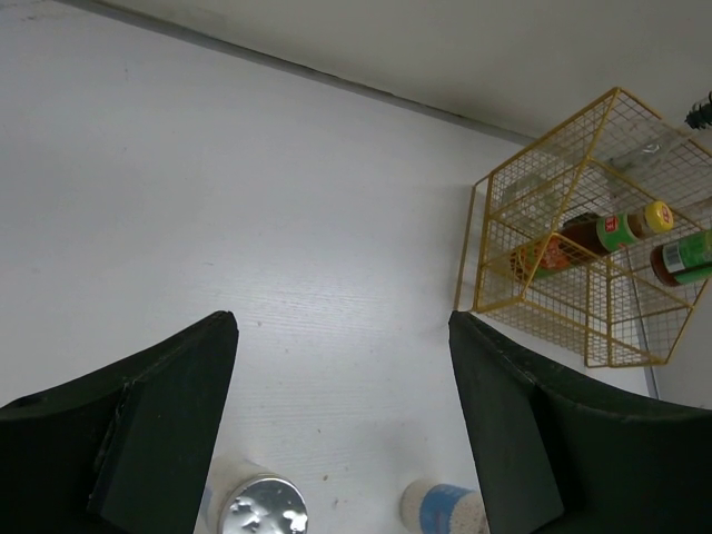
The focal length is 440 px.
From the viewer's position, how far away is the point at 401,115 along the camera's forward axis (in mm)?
632

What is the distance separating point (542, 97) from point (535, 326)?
35.5 cm

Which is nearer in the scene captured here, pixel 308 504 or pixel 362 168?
pixel 308 504

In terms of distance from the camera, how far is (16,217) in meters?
0.39

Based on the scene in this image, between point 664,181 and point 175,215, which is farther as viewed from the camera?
point 664,181

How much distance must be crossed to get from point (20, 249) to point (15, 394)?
0.413 feet

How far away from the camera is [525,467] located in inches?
3.27

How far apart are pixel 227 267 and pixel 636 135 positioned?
49.0 centimetres

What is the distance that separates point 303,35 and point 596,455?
0.59 m

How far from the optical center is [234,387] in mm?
432

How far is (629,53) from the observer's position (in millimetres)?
592

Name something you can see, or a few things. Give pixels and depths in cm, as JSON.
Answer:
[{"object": "rack", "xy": [481, 249], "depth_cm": 58.0}]

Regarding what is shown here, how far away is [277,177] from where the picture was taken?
517mm

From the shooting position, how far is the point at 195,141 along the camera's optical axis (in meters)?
0.48

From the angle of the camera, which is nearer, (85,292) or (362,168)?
(85,292)

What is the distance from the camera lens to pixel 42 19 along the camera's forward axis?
1.471 feet

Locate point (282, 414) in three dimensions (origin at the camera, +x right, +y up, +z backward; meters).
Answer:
(-0.079, -0.144, -0.444)

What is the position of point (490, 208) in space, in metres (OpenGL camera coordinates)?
(0.186, 0.092, -0.620)
